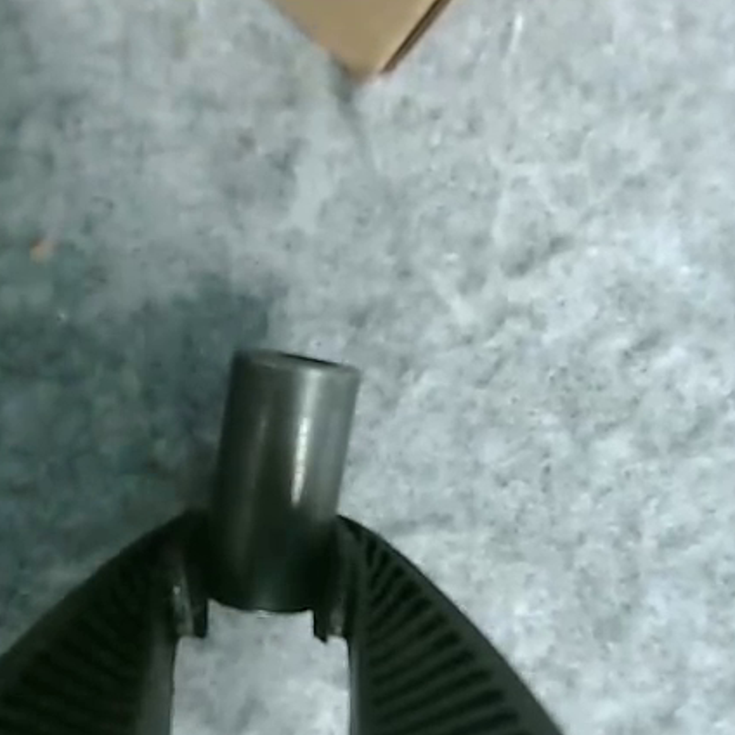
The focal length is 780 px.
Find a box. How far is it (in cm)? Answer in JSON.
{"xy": [363, 14], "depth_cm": 13.1}
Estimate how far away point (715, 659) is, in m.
0.157
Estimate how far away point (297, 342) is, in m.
0.139
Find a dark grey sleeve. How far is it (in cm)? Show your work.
Location: (281, 475)
Endpoints: (257, 609), (298, 356)
Size in pixels = √((298 − 257)² + (609 − 356)²) = 256 px
Physical size ≈ 3.7 cm
Depth = focal length × physical size / size in pixels = 780 × 3.7 / 256 = 11.3 cm
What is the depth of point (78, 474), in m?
0.125
